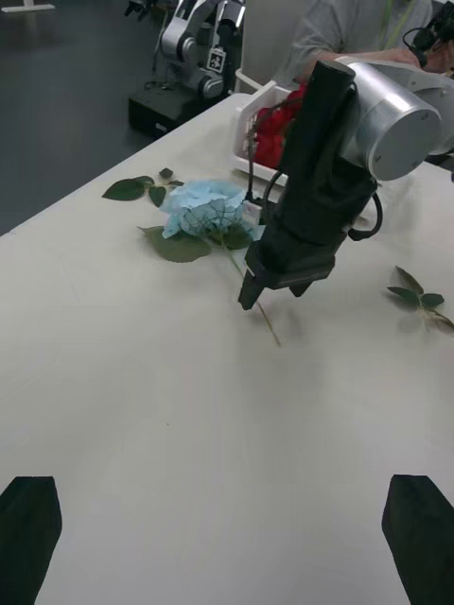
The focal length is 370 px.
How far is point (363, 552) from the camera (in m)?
0.35
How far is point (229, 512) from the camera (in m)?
0.35
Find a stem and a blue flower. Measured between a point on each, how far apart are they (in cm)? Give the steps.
Stem: pixel (267, 319), depth ~ 52.8 cm
Blue flower: pixel (199, 206), depth ~ 53.4 cm
Difference across the image ~ 19.0 cm
Depth difference = 53.4 - 52.8 = 0.6 cm
Total distance = sqrt(difference across the image**2 + depth difference**2) = sqrt(19.0**2 + 0.6**2) = 19.0 cm
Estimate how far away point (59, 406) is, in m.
0.39
